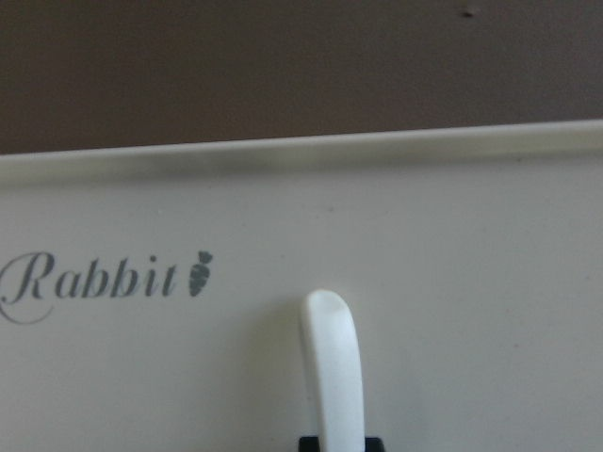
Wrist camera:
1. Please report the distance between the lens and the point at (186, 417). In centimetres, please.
About 16.4 cm
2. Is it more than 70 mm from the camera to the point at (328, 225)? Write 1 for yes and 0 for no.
1
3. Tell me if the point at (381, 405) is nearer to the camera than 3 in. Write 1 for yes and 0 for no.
0
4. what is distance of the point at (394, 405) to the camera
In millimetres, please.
About 155 mm
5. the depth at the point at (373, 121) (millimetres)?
About 151 mm
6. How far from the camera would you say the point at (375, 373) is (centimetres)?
About 15.5 cm
